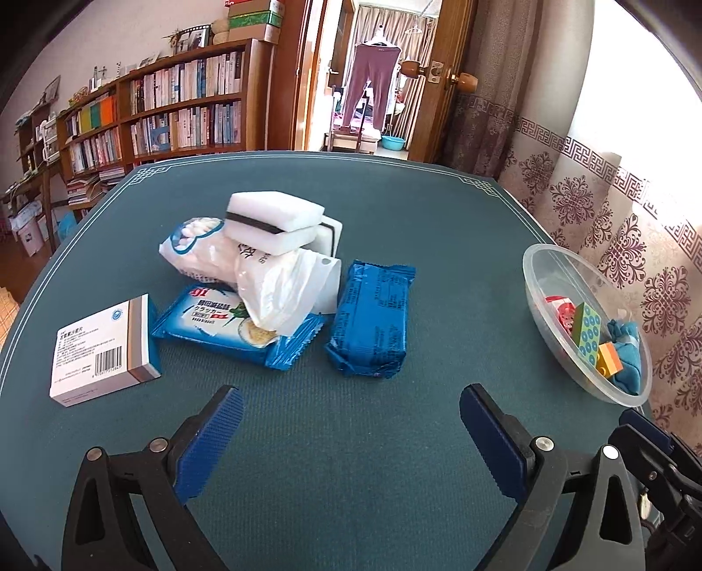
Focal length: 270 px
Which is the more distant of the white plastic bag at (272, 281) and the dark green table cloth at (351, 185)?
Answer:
dark green table cloth
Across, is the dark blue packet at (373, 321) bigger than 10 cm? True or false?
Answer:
False
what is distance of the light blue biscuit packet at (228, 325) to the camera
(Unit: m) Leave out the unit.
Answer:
0.153
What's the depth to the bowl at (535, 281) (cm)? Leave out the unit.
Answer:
21.0
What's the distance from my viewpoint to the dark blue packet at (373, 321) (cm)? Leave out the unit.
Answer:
17.1
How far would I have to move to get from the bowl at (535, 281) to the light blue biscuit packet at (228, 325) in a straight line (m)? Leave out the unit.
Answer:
0.255
